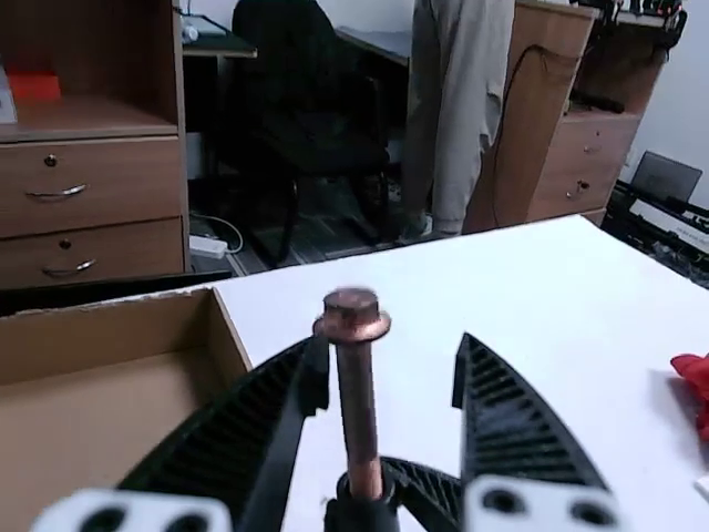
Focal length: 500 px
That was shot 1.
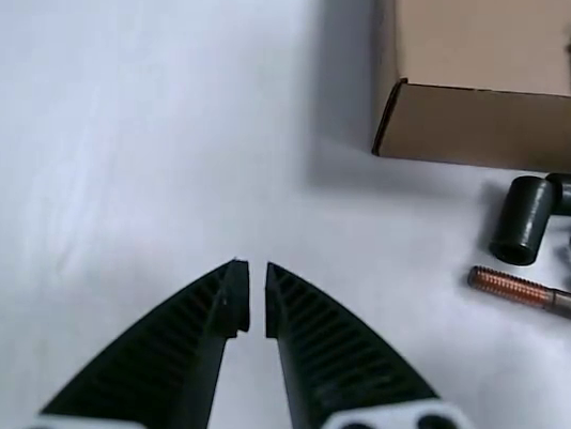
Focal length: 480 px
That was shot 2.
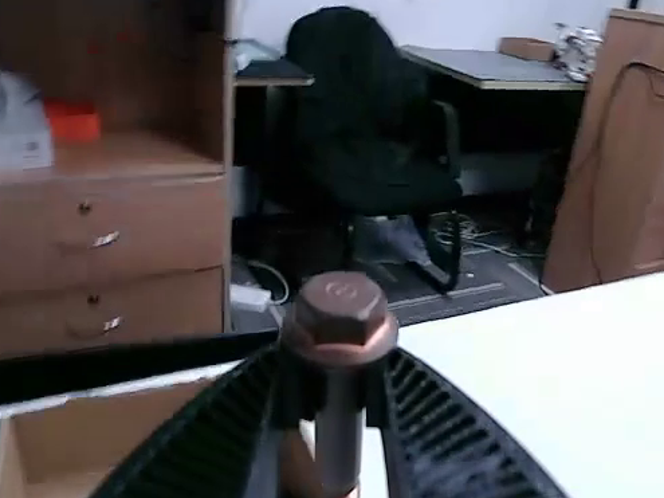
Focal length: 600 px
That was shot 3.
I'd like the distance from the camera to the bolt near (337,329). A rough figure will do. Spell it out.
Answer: Four inches.
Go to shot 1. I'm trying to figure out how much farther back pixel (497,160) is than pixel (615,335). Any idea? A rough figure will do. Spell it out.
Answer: Fifty-seven inches.
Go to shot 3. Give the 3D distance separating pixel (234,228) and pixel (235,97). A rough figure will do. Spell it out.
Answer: Twenty inches.
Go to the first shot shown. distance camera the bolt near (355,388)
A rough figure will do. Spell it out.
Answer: Five inches.
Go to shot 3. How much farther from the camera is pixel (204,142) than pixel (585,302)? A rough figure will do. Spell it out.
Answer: Twenty-five inches.
